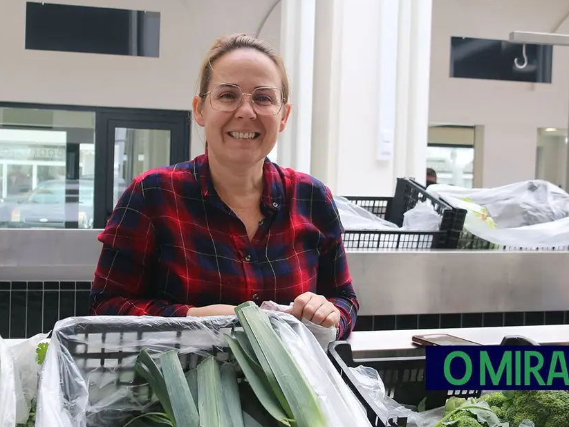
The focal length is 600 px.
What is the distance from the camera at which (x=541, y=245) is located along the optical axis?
270cm

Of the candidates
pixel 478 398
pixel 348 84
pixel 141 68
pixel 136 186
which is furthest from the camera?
pixel 141 68

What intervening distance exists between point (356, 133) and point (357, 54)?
491 millimetres

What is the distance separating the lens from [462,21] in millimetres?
6911

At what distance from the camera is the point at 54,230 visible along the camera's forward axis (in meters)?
2.53

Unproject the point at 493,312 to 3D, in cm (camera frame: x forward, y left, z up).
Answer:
(264, -89, -42)

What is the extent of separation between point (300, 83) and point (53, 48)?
292cm

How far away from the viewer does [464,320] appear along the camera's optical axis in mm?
2652

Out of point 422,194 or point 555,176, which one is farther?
point 555,176

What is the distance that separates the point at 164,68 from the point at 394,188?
3.01 m

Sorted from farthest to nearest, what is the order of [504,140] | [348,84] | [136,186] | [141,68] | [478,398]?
[504,140] > [141,68] > [348,84] > [136,186] > [478,398]

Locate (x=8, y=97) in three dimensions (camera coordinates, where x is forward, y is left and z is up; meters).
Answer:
(5.44, 2.57, 1.08)

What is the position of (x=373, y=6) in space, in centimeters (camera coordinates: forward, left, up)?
(378, -55, 129)

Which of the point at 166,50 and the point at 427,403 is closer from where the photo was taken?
the point at 427,403

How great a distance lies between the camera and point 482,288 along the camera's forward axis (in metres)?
2.52

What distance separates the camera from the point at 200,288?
4.25 feet

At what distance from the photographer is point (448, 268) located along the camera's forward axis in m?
2.45

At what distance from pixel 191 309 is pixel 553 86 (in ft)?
23.4

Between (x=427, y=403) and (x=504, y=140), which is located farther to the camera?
(x=504, y=140)

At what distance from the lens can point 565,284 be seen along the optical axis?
2643 millimetres

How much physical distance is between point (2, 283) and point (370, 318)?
1.54 meters

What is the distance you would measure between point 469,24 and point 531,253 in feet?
16.6

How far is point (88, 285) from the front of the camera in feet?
8.26
